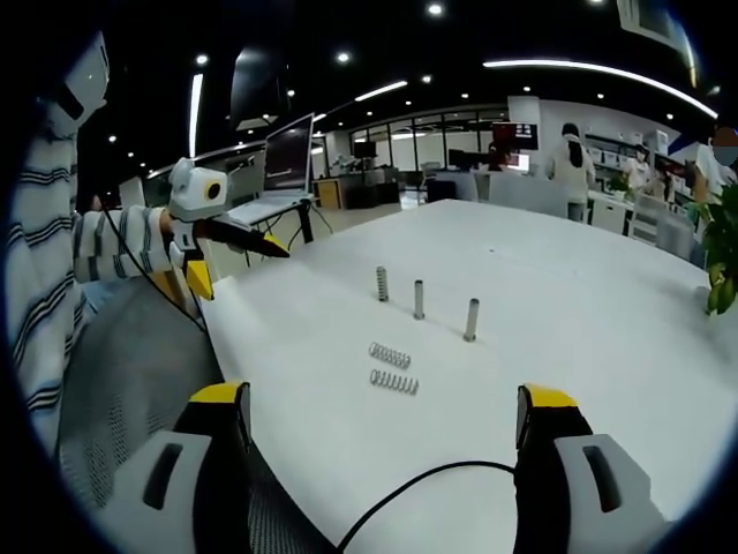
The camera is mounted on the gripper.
Q1. Distance, point (375,127) to point (370,158) in inches? Answer in JSON.
A1. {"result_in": 53.3}

Q2. How much farther into the scene does point (375,127) lie than point (203,354) in inches? Answer in JSON.
A2. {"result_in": 198.0}

Q3. At what distance from the camera does point (370,158) appear in inches? Answer in JSON.
A3. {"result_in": 189.7}

Q4. How far off is point (473,450) from whoever took this picture in inches? Answer in JSON.
A4. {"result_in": 6.5}

